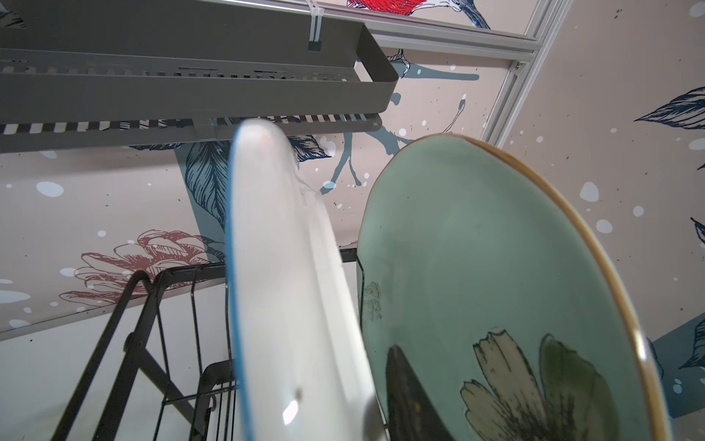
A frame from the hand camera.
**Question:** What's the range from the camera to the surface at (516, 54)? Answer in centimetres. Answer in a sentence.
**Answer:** The range from the camera to the surface at (516, 54) is 46.4 cm.

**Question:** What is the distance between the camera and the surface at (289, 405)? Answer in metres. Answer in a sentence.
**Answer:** The z-distance from the camera to the surface at (289, 405) is 0.068 m.

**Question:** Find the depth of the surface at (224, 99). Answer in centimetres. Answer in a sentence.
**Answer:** The surface at (224, 99) sits 21.1 cm from the camera.

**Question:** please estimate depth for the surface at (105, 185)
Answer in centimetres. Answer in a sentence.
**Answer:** The z-distance from the camera to the surface at (105, 185) is 35.9 cm.

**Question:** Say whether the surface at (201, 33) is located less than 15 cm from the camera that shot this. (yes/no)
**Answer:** No

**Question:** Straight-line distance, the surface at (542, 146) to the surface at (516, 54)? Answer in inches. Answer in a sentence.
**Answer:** The estimated distance from the surface at (516, 54) to the surface at (542, 146) is 7.1 in.

